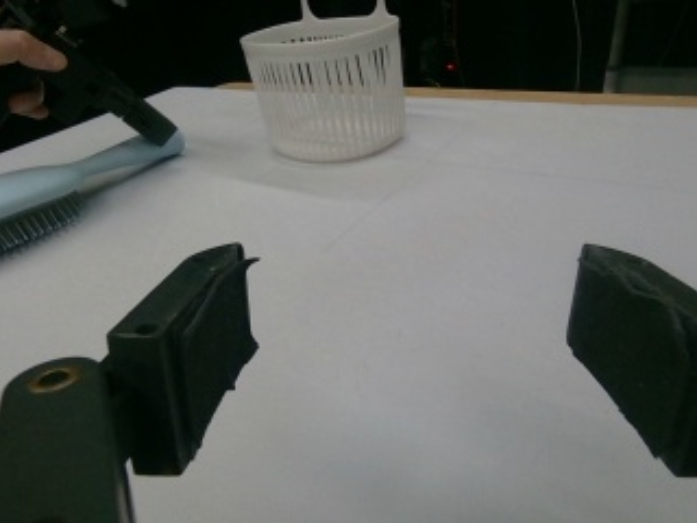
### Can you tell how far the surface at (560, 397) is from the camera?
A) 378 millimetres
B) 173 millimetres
B

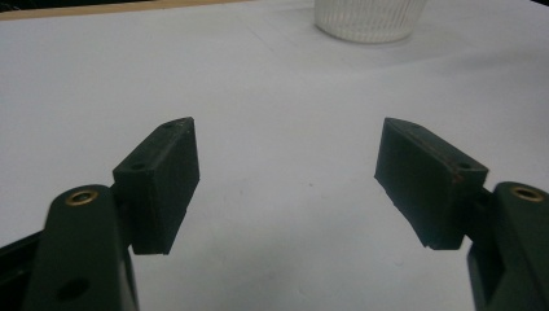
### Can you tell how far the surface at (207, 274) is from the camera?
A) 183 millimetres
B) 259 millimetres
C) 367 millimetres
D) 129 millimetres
D

